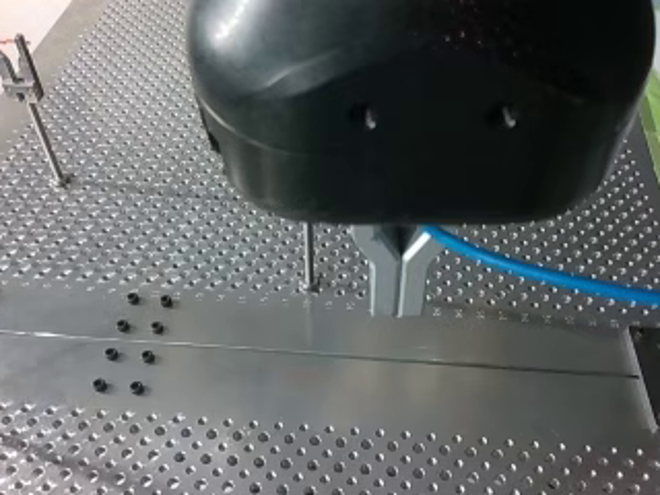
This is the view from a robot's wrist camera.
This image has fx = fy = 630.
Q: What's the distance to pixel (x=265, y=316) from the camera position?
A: 56.6 centimetres.
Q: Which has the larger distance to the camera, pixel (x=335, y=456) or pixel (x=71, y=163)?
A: Pixel (x=71, y=163).
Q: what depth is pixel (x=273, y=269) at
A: 60.7 centimetres.
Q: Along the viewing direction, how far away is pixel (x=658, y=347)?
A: 53.9 centimetres.
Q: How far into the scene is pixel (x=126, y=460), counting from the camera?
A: 47.2 centimetres.
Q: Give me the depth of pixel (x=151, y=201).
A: 67.2 centimetres.
